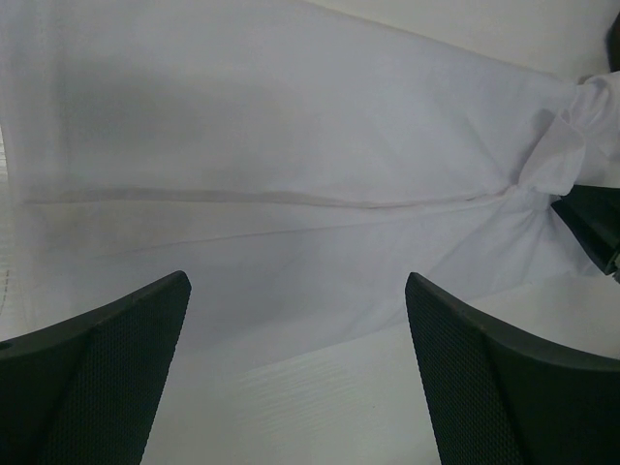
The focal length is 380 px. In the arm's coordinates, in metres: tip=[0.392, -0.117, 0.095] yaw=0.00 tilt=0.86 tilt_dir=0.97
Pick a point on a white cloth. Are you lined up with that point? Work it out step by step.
White cloth: at (294, 154)
Spot straight below the gripper: (219, 239)
Error right in the image ≈ 0.049 m
Error up in the image ≈ 0.048 m
Image right, in the arm's axes = (cos(yaw), sin(yaw)) = (cos(0.00), sin(0.00)) = (1.000, 0.000)
Image up, in the arm's axes = (-sin(yaw), cos(yaw)) = (0.000, 1.000)
Move = error right × image right + error up × image up = 0.049 × (1.000, 0.000) + 0.048 × (0.000, 1.000) = (0.049, 0.048) m
Goal = tip + move = (0.392, -0.117) + (0.049, 0.048) = (0.441, -0.069) m
Length of the move = √(0.049² + 0.048²) = 0.069 m
Lined up (within 0.02 m)? 0.069 ≥ 0.02, so no
